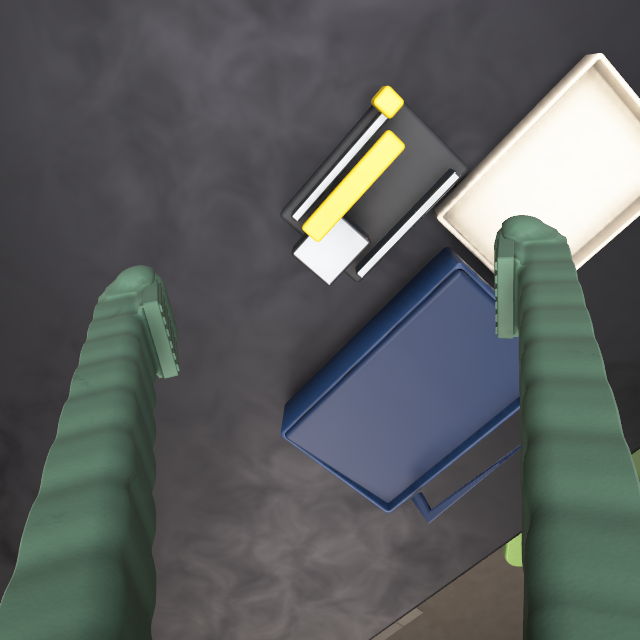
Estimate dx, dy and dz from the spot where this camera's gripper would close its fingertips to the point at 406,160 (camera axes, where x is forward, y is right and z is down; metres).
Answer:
(0.175, 0.063, -0.109)

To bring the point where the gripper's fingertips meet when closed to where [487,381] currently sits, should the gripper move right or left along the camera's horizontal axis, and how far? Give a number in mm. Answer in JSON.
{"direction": "right", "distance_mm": 140}

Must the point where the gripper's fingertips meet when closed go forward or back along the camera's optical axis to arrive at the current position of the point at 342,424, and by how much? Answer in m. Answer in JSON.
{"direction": "forward", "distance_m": 0.230}

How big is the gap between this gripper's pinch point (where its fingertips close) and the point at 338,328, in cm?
25.2

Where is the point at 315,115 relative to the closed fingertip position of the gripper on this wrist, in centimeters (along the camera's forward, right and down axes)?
(17.8, -0.8, -14.5)

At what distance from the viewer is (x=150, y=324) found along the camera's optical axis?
0.197 metres

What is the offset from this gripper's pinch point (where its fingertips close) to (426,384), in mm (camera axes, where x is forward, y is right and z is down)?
(215, 87, 71)

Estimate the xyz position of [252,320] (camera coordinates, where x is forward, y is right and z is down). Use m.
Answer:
(0.482, -0.062, 0.000)

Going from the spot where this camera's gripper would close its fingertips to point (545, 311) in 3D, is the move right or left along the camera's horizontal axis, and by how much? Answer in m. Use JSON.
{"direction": "right", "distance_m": 0.058}

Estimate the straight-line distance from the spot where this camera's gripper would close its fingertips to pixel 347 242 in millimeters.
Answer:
178

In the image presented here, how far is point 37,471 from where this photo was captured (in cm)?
55.7

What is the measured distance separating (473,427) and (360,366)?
4.94 inches

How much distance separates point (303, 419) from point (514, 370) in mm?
187

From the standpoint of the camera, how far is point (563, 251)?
18.7 centimetres

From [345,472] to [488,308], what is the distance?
0.660 ft

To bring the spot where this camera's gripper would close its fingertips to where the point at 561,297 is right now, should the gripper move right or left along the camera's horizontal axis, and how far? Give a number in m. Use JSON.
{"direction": "right", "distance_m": 0.066}

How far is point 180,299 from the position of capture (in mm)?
475

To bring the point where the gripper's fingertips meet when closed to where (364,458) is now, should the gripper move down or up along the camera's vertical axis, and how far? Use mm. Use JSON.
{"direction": "down", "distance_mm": 144}

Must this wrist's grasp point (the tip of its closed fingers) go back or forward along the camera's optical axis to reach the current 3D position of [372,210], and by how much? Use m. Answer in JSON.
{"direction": "forward", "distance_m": 0.191}

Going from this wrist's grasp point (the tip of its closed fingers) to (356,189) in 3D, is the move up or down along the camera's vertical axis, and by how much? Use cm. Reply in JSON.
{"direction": "up", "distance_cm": 7.9}
